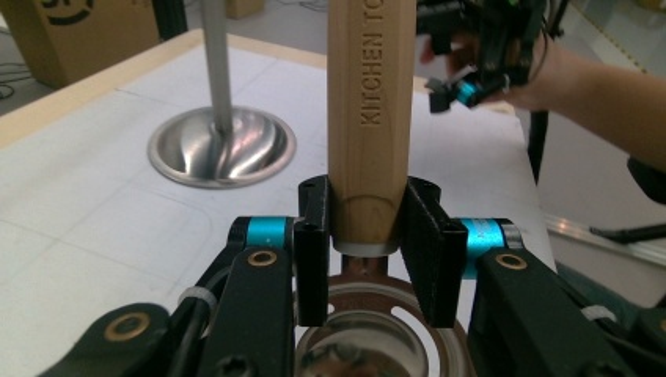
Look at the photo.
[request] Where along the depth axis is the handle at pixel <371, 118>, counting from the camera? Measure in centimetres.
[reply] ~9.1 centimetres
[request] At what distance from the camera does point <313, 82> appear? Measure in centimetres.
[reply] ~49.4 centimetres
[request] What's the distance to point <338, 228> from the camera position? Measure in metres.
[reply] ~0.098 metres
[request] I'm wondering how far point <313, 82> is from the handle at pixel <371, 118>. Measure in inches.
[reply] ~16.8 inches
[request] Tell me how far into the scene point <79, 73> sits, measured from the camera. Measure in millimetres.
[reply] ~1525 millimetres
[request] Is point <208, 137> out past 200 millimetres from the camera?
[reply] yes
